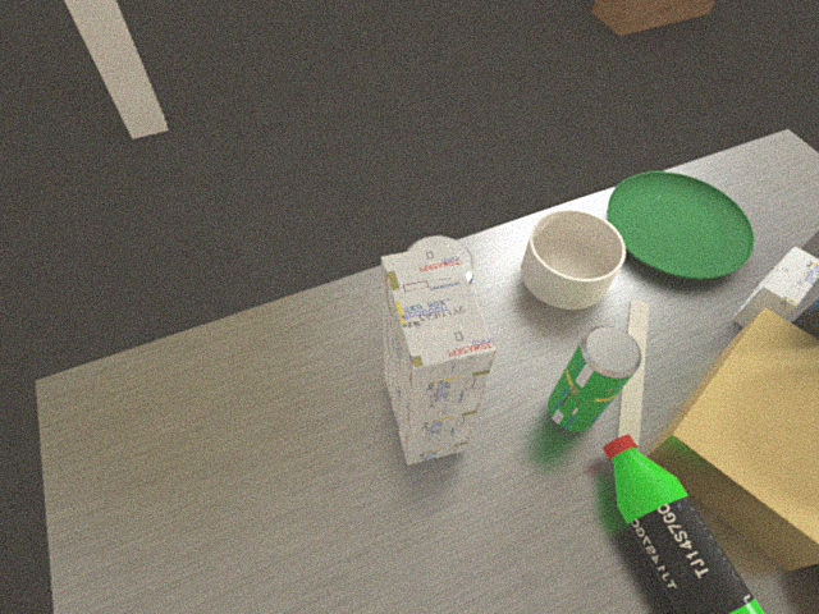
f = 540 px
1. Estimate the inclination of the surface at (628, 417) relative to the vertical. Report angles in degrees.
90°
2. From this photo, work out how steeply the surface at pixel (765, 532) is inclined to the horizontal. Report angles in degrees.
90°
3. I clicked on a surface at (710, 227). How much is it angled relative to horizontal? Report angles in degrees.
0°
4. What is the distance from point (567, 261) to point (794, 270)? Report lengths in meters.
0.247 metres
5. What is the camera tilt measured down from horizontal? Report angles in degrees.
56°
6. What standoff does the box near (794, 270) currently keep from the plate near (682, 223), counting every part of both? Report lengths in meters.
0.029 metres
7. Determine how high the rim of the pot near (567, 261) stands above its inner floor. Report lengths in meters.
0.054 metres
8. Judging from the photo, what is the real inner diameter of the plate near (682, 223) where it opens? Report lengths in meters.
0.186 metres
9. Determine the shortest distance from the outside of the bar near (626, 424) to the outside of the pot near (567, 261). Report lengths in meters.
0.030 metres
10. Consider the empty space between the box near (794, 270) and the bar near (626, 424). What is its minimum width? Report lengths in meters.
0.100 metres
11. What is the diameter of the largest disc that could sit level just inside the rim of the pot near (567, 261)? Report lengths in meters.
0.106 metres
